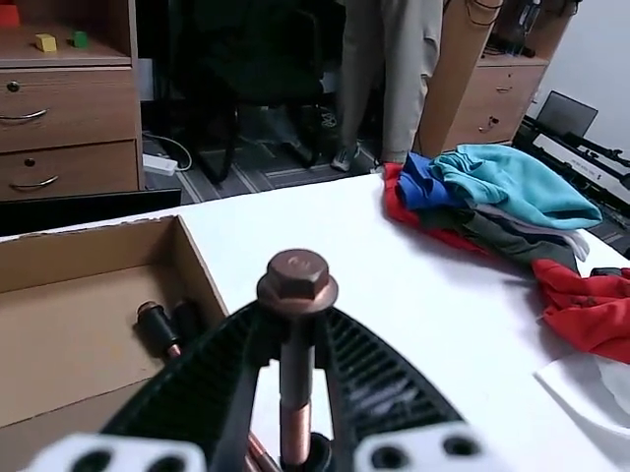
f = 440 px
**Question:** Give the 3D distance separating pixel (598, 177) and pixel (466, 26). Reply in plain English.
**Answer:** I'd say 109 cm.

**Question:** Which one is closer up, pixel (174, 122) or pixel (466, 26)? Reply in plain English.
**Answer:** It's pixel (466, 26).

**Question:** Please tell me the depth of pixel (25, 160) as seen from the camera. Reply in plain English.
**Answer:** Around 107 cm.

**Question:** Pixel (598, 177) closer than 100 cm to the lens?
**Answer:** No

